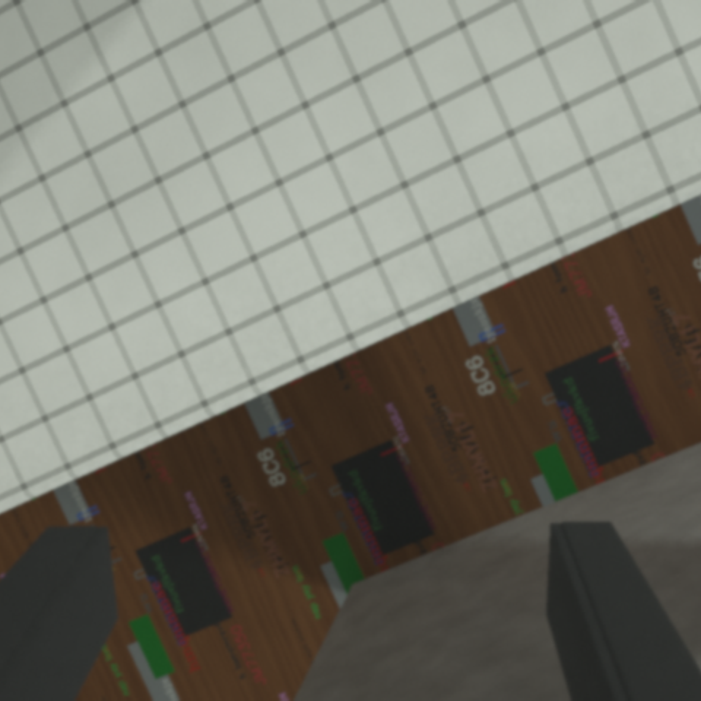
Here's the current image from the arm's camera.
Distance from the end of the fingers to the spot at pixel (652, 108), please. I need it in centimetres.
20.1 centimetres

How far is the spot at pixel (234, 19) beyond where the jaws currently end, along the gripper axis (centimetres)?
19.3 centimetres

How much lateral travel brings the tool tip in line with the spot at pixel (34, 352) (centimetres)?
Left 11.8 centimetres

